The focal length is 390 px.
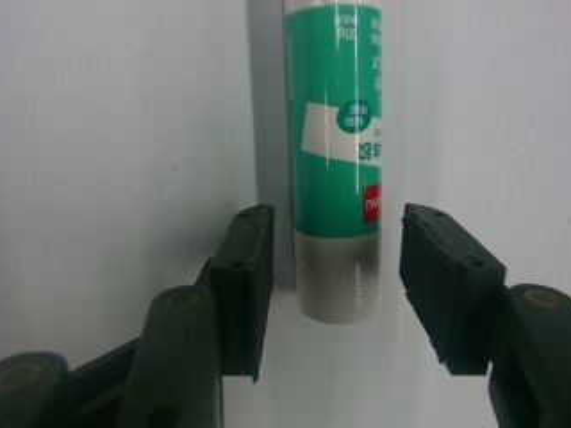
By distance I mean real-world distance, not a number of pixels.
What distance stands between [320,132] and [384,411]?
0.124m

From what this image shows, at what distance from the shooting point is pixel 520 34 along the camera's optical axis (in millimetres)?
142

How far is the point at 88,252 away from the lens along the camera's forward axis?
10.3cm

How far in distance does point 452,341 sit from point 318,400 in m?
0.086

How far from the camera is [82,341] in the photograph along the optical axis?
10.8 cm

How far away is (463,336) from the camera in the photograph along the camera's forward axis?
0.071m

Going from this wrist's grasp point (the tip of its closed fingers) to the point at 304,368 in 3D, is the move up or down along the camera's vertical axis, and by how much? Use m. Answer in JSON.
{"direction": "down", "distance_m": 0.049}

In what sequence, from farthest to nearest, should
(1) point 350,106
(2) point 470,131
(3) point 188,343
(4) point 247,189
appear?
(2) point 470,131, (4) point 247,189, (1) point 350,106, (3) point 188,343

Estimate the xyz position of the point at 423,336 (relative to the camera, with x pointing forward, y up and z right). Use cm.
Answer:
(15.7, -5.0, 5.7)

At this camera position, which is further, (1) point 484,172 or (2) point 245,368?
(1) point 484,172

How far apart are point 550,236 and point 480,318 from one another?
0.449ft

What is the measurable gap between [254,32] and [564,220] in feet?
0.542

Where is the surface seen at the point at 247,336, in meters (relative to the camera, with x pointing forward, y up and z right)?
(0.071, -0.022, -0.007)

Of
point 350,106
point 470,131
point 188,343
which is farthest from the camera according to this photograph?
point 470,131

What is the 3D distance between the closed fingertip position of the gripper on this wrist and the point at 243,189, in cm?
3.0

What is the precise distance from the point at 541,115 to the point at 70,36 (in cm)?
16.9

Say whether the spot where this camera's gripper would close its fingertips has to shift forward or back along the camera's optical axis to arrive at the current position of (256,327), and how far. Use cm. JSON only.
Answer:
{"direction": "back", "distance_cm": 4.1}

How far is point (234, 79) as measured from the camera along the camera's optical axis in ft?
0.352

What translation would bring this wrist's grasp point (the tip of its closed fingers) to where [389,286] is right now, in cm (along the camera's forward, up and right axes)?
(3.2, -2.1, 2.5)

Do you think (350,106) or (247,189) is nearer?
(350,106)

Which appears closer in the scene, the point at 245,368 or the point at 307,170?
the point at 245,368

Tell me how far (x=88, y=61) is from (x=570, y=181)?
0.640 feet

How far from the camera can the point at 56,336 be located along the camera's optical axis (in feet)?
0.344

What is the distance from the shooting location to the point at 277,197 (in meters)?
0.120

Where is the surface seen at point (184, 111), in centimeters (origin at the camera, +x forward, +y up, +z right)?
(10.4, 2.7, -2.7)

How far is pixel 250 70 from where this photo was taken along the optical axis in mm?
108

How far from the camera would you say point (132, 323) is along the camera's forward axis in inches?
4.40
